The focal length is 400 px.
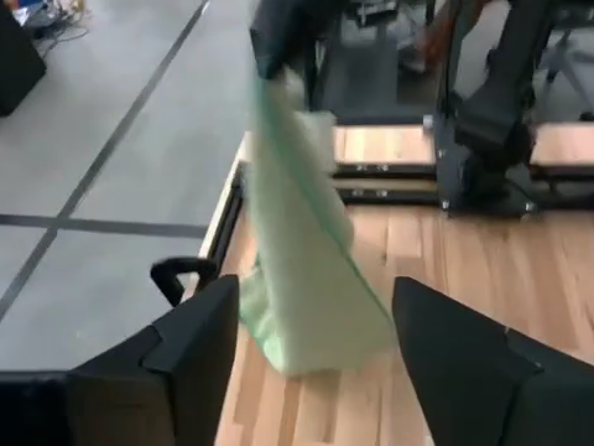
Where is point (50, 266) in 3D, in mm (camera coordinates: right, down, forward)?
(-1112, 198, 1764)

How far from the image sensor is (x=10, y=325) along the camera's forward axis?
62.89 inches

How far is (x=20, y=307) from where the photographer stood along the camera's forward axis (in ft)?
5.395

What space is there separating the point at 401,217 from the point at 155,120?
7.032 ft

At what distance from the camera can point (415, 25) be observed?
2.083m

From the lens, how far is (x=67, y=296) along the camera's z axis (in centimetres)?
165.1

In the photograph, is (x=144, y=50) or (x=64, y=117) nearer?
(x=64, y=117)

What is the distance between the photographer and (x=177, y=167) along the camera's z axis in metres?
2.084

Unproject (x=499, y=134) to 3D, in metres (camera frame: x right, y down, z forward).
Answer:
(0.239, -0.105, 0.478)

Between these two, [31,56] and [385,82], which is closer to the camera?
[385,82]

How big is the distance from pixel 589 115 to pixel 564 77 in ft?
1.063

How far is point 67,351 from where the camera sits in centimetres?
149.5

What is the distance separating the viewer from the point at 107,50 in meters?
3.041

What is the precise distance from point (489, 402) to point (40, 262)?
2113 mm

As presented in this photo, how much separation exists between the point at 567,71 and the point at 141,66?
8.448ft

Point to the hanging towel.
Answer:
[296,247]

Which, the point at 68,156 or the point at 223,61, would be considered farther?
the point at 223,61

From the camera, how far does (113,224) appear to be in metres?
1.883
